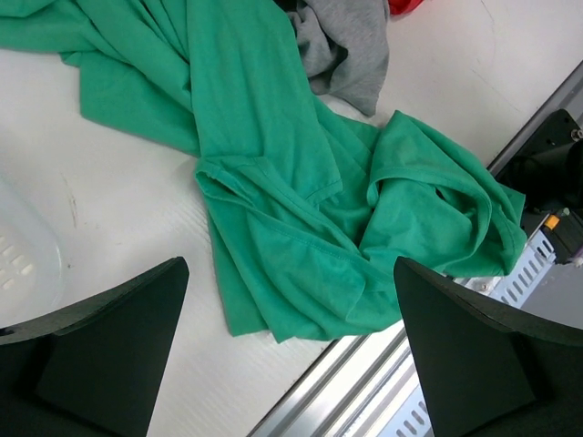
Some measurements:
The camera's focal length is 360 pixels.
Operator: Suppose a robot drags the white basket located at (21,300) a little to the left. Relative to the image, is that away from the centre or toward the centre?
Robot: away from the centre
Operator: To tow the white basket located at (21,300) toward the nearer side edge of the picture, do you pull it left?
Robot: yes
